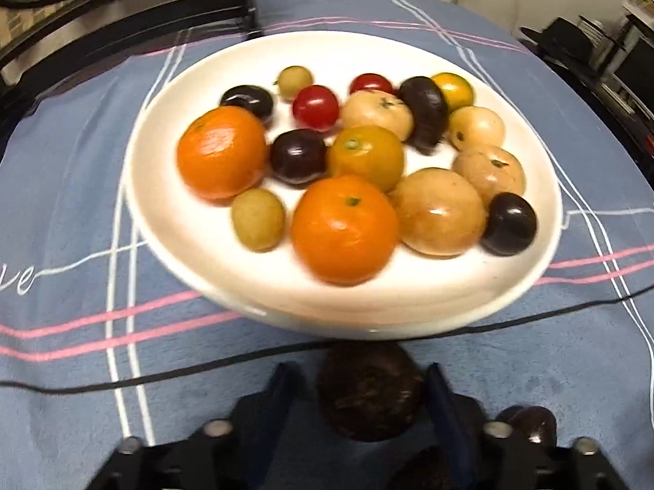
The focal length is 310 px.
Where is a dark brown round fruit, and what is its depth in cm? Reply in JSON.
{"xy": [365, 394], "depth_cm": 10.9}
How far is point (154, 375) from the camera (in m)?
0.11
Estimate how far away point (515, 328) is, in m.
0.15
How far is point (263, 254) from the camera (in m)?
0.14
